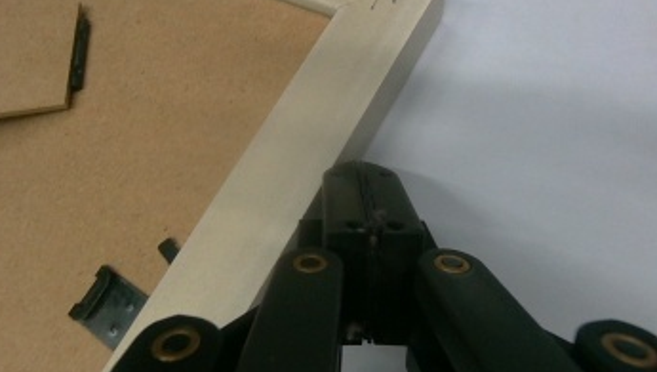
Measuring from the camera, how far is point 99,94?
16.8 centimetres

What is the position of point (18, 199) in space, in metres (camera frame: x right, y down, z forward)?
(-0.118, 0.005, 0.152)

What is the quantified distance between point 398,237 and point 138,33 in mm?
160

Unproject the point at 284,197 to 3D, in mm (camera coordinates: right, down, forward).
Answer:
(-12, 3, 109)

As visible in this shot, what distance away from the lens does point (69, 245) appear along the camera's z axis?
0.137 metres

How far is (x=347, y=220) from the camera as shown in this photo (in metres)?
0.078

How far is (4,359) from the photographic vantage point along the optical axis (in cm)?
12.0

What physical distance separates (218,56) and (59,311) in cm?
10.9

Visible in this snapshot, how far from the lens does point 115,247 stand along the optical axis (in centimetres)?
13.3

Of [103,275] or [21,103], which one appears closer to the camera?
[103,275]

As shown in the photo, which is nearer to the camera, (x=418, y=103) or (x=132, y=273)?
(x=132, y=273)

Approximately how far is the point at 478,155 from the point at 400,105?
36mm

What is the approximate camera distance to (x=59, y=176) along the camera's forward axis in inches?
6.08

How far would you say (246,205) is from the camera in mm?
111

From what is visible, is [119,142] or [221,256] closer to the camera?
[221,256]

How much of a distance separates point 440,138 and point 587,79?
61 millimetres

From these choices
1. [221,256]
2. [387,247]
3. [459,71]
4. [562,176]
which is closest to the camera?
[387,247]

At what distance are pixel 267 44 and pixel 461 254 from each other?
12.5cm

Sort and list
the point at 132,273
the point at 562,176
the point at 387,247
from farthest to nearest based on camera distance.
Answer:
the point at 562,176 > the point at 132,273 > the point at 387,247

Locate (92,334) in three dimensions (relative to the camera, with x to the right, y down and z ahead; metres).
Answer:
(-0.071, 0.044, 0.122)

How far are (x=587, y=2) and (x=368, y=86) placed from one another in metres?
0.114

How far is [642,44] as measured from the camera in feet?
0.532

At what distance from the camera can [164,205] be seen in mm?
137
